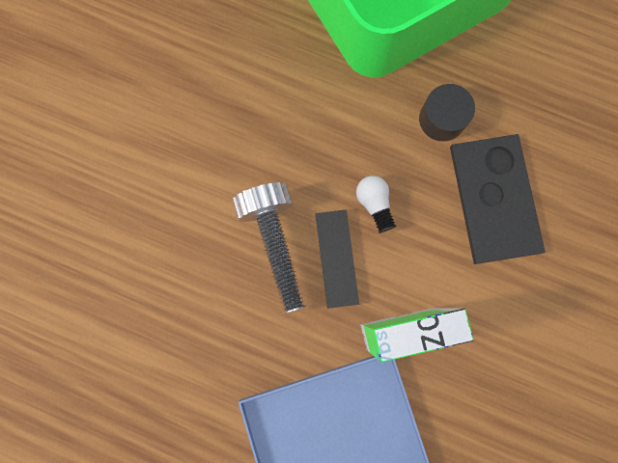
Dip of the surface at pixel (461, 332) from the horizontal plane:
0 deg
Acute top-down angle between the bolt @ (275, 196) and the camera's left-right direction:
73 deg
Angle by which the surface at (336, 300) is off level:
0 deg
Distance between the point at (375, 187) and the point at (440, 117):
8 centimeters
